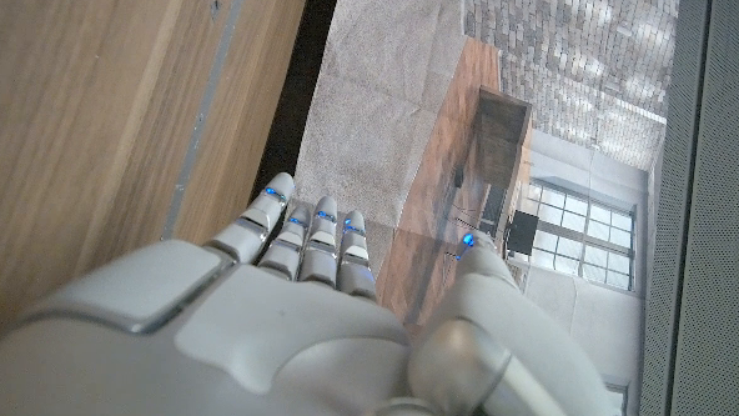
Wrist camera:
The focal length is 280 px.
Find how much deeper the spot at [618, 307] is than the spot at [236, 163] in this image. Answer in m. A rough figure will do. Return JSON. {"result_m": 0.20}
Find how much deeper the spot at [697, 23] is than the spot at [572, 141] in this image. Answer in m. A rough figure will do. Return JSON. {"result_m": 0.68}
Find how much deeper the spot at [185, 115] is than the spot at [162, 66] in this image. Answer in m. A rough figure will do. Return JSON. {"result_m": 0.04}
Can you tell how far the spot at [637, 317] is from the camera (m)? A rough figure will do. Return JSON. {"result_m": 0.60}
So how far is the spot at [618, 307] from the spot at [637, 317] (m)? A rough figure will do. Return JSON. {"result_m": 0.05}
